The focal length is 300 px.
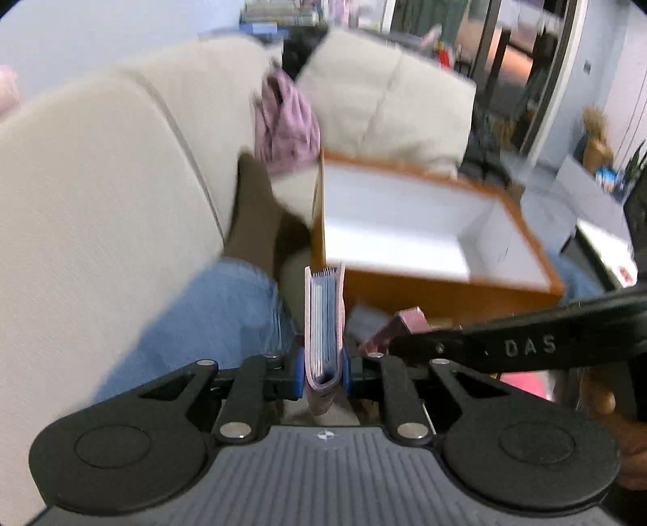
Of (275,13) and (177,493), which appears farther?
(275,13)

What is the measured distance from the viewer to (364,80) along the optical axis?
59.7 centimetres

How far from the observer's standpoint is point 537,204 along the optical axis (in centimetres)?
175.3

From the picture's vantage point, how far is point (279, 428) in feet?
0.199

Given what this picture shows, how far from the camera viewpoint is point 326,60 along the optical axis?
0.607 meters

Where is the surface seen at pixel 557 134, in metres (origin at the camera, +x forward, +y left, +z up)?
(2.092, -2.301, 1.335)

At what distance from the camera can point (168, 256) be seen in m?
0.294

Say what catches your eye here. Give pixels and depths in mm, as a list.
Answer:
- pink card holder [323, 324]: 137 mm
- box [404, 227]: 484 mm

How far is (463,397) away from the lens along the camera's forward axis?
6.8 centimetres

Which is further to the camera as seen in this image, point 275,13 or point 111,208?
point 275,13

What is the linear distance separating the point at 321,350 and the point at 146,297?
0.207 metres

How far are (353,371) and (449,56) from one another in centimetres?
203.4

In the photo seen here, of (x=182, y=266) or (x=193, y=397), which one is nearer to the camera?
(x=193, y=397)

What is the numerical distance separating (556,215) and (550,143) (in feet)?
3.704

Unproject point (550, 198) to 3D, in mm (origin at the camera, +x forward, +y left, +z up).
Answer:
(1890, -1821, 571)

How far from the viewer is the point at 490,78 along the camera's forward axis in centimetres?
287.7

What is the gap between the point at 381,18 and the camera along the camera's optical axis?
5.540ft

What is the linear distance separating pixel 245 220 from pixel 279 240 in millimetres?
59
